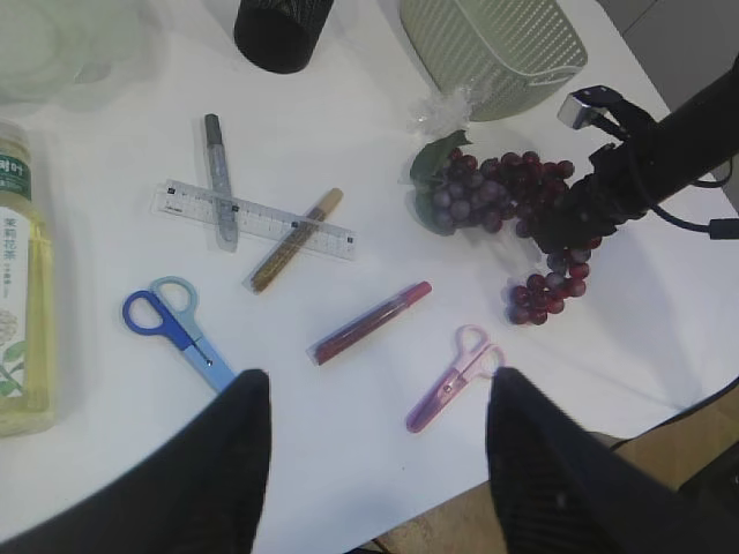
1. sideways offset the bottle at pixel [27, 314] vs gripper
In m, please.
left 0.199 meters
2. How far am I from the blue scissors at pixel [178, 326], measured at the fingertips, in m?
about 0.323 meters
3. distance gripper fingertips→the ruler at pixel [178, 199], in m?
about 0.371 meters
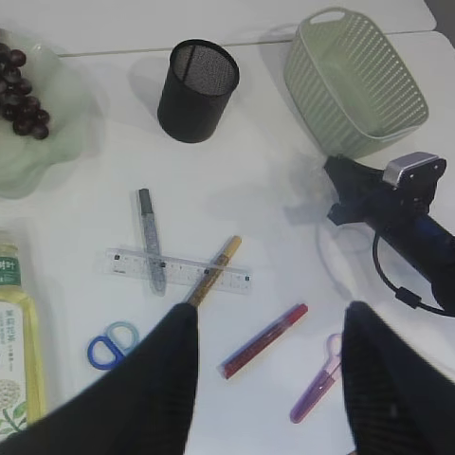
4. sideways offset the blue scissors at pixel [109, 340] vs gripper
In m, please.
left 0.162 meters
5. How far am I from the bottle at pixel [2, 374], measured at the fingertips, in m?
about 0.361 meters
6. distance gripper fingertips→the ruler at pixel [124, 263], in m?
about 0.425 meters
